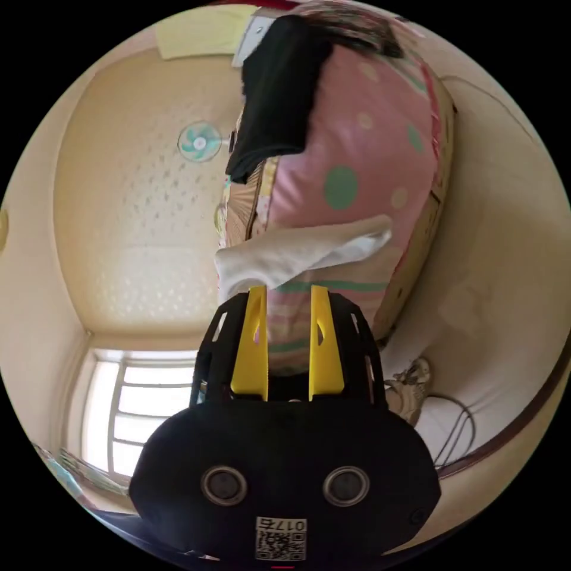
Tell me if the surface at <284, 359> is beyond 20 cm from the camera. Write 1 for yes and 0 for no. 1
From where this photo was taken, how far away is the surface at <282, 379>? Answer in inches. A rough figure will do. 20 in or so.
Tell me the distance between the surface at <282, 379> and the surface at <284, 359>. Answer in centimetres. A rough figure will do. 10 cm
